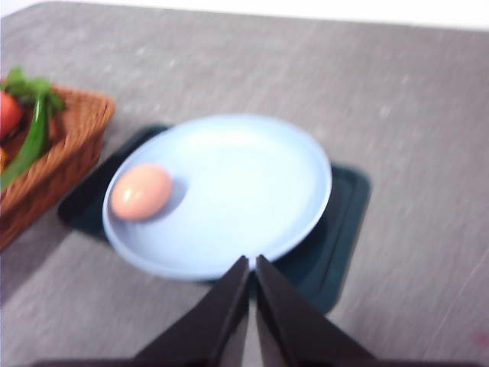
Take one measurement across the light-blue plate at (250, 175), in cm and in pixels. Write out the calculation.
Actual size ~ 19.6 cm
Edges: (104, 229), (329, 161)
Apparent size = sqrt((329 - 104)**2 + (229 - 161)**2) = 235 px
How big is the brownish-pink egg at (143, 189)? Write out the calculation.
Actual size ~ 5.6 cm
Edges: (117, 216), (163, 169)
Apparent size = sqrt((163 - 117)**2 + (216 - 169)**2) = 66 px
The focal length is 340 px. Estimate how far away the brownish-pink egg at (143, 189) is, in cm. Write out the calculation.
Distance from the camera = focal length * actual size / apparent size = 340 * 5.6 / 66 = 28.8 cm
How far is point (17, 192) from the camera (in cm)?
27.1
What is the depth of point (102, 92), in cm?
49.3
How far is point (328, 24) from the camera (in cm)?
60.3
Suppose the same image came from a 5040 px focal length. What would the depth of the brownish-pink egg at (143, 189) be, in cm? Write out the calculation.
Distance from the camera = focal length * actual size / apparent size = 5040 * 5.6 / 66 = 427.6 cm
